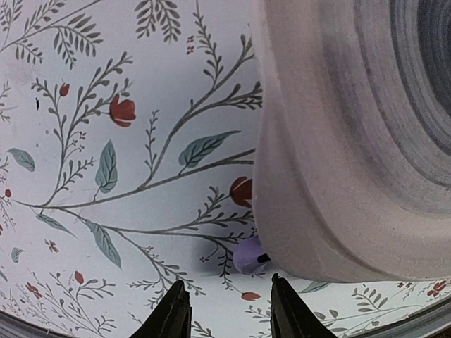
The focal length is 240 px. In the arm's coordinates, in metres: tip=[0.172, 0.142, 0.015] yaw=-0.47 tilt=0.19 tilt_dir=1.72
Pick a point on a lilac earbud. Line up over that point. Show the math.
Lilac earbud: pixel (251, 258)
Going straight down, the gripper lands at: (231, 275)
Gap right in the image ≈ 0.009 m
Gap up in the image ≈ 0.018 m
Image right, in the arm's axes = (cos(yaw), sin(yaw)) = (cos(-0.47), sin(-0.47)) = (0.892, -0.453)
Image up, in the arm's axes = (-sin(yaw), cos(yaw)) = (0.453, 0.892)
Move = gap right * image right + gap up * image up = 0.009 * (0.892, -0.453) + 0.018 * (0.453, 0.892) = (0.016, 0.012) m
New position = tip + move = (0.172, 0.142) + (0.016, 0.012) = (0.188, 0.154) m
Length of the move = sqrt(0.016^2 + 0.012^2) = 0.02000 m
Lined up already (within 0.02 m)? 0.02000 >= 0.02, so no
